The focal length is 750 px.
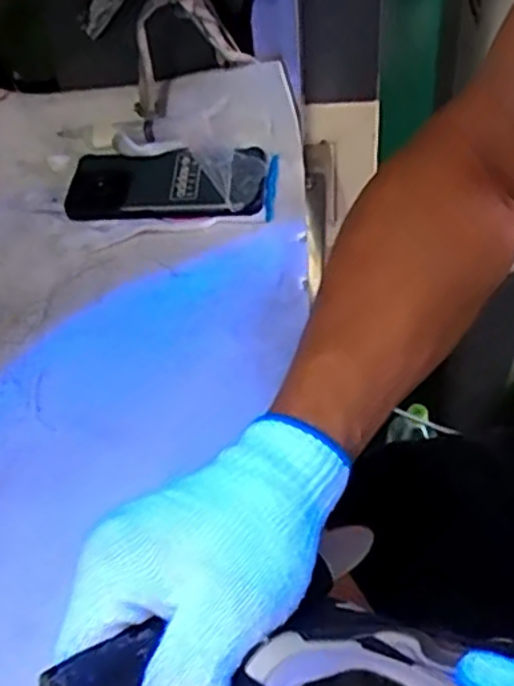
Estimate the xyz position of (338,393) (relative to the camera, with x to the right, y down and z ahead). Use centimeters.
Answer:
(3.8, 2.3, 34.9)

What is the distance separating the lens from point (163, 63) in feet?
2.17

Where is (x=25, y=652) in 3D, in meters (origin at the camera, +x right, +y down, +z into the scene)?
(-0.114, 0.152, 0.369)

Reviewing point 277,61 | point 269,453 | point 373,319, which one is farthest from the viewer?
point 277,61

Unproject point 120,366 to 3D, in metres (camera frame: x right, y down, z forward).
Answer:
(-0.094, 0.016, 0.513)

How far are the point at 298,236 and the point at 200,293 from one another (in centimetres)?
10.2

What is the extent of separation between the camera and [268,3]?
597mm

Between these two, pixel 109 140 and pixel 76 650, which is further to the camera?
pixel 109 140

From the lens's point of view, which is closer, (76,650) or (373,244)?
(76,650)

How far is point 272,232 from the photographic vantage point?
0.61 metres

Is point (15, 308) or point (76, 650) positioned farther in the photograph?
point (15, 308)

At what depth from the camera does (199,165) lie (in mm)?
642

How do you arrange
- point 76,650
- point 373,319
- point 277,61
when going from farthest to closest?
point 277,61
point 373,319
point 76,650

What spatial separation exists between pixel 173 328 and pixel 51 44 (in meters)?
0.34

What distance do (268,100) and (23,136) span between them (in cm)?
23.0

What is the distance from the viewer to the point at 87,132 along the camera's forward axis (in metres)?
0.68

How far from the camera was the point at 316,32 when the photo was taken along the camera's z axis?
647 millimetres

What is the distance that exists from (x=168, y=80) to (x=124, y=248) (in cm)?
17.6

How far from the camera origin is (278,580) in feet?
0.95

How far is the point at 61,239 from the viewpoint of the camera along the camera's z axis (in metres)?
0.61

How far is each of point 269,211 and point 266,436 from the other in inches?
12.74

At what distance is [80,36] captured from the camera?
25.91 inches

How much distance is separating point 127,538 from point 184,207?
14.87 inches
